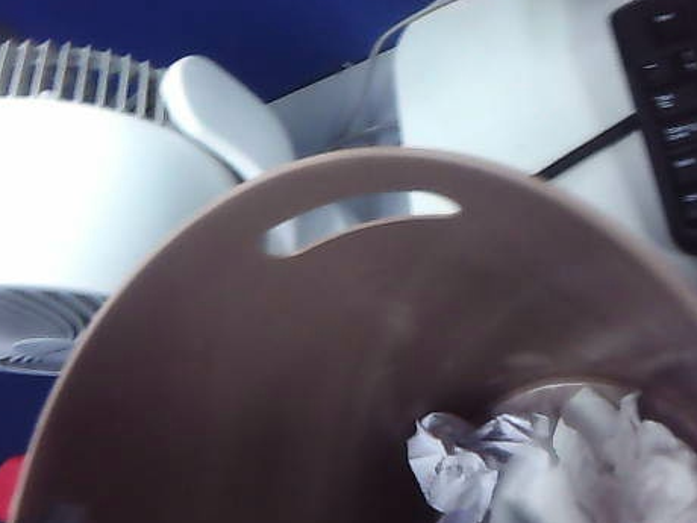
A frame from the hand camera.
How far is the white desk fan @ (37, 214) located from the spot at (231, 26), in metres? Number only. 0.273
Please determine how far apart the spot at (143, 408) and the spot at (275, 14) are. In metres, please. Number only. 0.375
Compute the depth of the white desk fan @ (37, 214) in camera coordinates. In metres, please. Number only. 0.318
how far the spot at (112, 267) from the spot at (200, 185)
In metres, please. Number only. 0.068
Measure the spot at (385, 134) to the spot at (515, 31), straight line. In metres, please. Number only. 0.127
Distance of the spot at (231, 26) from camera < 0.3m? No
